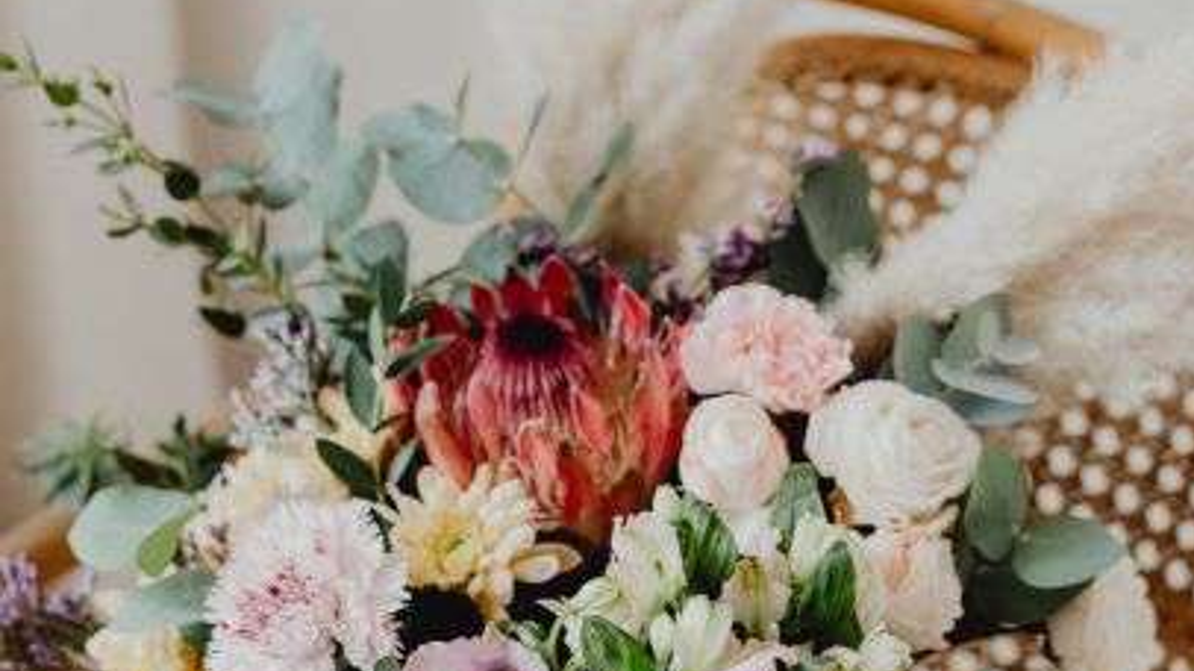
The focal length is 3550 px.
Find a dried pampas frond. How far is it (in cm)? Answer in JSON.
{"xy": [1139, 207], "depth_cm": 113.2}
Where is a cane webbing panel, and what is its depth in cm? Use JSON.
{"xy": [1074, 454], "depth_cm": 138.7}
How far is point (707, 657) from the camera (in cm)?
105.5
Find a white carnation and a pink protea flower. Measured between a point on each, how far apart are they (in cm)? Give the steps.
White carnation: pixel (892, 451), depth ≈ 110.6 cm
Pink protea flower: pixel (557, 392), depth ≈ 112.1 cm
Gap in the image plane ≈ 10.7 cm
Depth gap = 112.1 - 110.6 = 1.5 cm
Total distance = √(gap in the image plane² + depth gap²) = √(10.7² + 1.5²) = 10.8 cm
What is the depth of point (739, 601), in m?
1.079
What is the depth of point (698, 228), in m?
1.249
